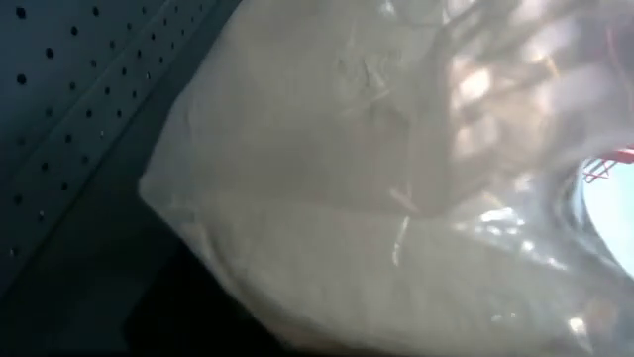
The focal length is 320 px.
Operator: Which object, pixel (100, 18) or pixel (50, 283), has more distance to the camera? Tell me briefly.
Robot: Pixel (100, 18) is further away.
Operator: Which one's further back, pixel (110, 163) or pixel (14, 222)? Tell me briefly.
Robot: Pixel (110, 163) is deeper.
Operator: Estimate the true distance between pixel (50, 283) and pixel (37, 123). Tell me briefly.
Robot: About 11.0 cm, straight-line.
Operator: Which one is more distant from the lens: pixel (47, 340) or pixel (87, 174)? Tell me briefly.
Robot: Pixel (87, 174) is further away.
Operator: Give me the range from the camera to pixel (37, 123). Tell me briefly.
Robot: 21.9 cm.
